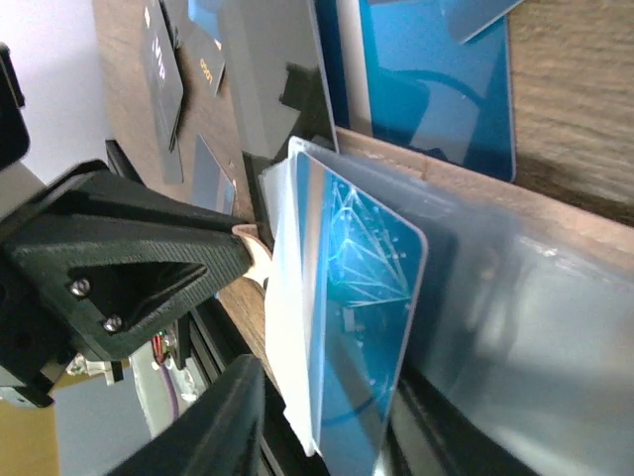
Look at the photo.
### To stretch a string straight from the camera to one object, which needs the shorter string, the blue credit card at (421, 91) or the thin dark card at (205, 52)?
the blue credit card

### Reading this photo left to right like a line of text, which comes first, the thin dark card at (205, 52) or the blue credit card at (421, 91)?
the thin dark card

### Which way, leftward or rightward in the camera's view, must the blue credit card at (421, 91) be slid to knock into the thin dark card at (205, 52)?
leftward

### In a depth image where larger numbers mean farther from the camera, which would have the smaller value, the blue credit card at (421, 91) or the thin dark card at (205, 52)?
the blue credit card

